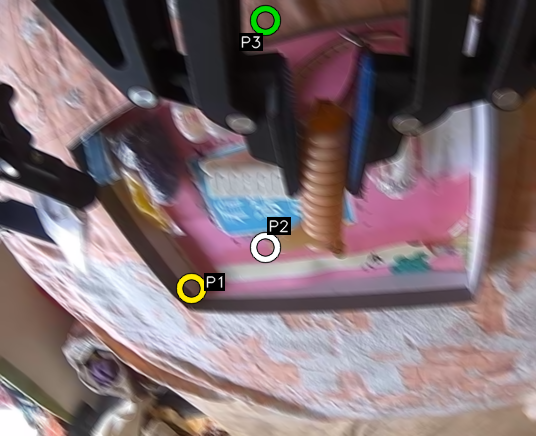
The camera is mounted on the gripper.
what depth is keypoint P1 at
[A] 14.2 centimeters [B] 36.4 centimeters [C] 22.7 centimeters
[B]
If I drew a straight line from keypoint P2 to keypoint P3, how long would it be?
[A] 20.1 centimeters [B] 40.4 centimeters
[A]
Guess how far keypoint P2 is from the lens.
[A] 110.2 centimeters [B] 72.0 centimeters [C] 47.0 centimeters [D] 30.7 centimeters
[D]
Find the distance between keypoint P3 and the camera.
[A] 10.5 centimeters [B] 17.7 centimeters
[B]
